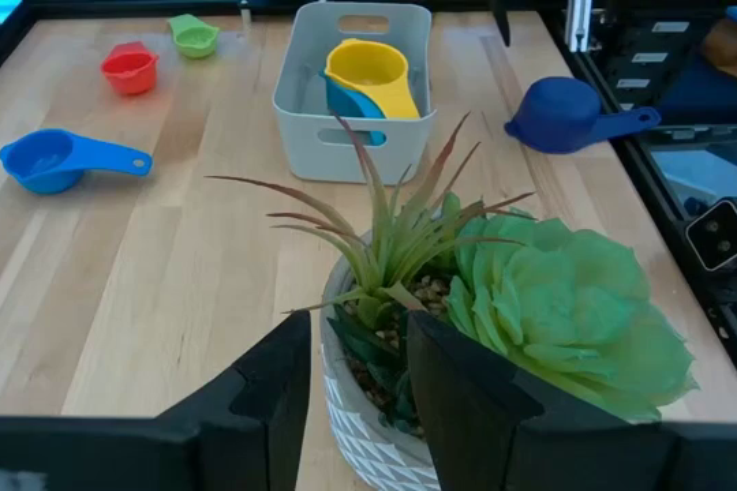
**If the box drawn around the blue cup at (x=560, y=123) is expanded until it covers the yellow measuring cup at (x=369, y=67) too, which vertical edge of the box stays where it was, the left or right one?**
right

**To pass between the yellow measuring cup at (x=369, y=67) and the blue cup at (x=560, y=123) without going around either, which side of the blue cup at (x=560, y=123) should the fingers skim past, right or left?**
left

